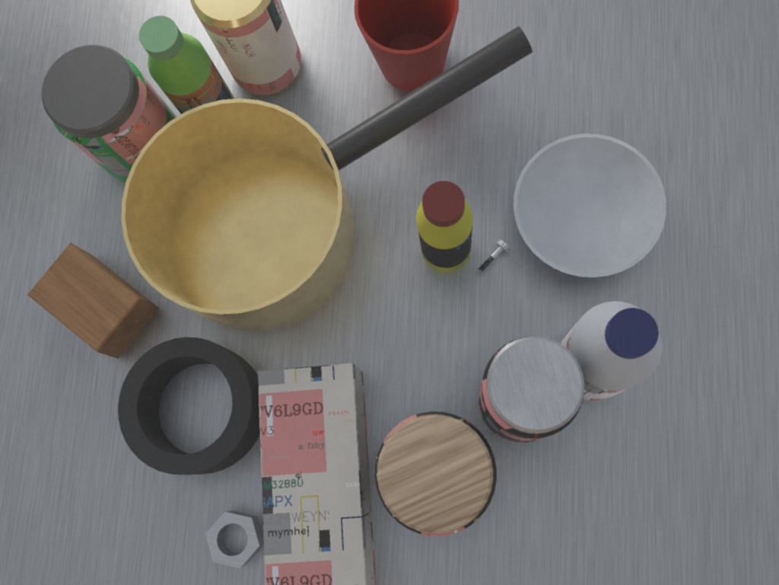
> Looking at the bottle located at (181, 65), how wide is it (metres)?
0.046 m.
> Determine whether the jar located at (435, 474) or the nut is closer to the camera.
The jar.
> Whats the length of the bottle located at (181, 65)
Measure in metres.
0.083 m.
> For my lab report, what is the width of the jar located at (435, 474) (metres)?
0.080 m.
